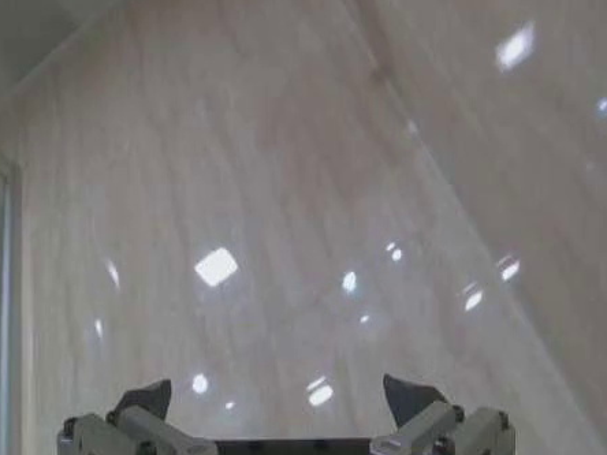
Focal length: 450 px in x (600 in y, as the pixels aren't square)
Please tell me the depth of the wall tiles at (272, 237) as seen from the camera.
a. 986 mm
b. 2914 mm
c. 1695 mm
a.
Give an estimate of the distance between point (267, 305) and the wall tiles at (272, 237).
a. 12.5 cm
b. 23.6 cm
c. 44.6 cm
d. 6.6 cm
a.
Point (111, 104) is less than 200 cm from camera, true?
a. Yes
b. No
a.
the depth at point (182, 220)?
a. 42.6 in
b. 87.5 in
a.
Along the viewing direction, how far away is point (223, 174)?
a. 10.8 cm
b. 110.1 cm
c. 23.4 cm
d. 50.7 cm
b.
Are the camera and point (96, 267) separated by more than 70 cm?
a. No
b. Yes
b.
